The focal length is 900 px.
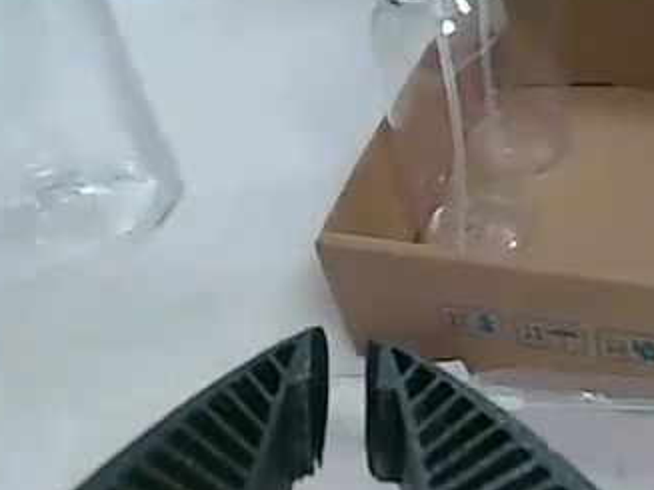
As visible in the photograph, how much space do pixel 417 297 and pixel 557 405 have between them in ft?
0.178

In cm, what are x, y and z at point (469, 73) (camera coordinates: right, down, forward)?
(4.6, -5.6, 29.0)

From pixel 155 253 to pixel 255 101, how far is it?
4.09 inches

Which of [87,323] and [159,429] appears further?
[87,323]

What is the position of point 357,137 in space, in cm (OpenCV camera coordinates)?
(1.3, -4.6, 38.4)

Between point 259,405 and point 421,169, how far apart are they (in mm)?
198

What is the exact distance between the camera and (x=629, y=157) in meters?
0.353

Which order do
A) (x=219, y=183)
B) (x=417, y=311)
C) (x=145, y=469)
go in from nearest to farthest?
(x=145, y=469), (x=417, y=311), (x=219, y=183)

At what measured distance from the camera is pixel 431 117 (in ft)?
0.954

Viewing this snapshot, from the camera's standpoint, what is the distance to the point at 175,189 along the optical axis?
38.8 cm

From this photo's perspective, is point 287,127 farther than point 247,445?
Yes

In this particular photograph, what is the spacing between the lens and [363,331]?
0.293 metres

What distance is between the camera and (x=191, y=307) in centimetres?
33.0

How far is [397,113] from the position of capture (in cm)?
28.7

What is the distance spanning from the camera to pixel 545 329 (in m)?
0.256

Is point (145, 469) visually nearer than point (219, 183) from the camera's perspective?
Yes

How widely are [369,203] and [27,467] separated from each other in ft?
0.453

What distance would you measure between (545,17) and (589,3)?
1.67 inches

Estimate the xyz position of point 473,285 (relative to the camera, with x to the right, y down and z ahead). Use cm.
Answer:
(4.2, 1.1, 25.4)

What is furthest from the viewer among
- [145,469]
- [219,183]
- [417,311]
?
[219,183]

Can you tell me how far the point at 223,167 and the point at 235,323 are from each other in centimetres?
9.4

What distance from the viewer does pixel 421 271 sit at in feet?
0.852

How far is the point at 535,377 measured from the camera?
273 millimetres
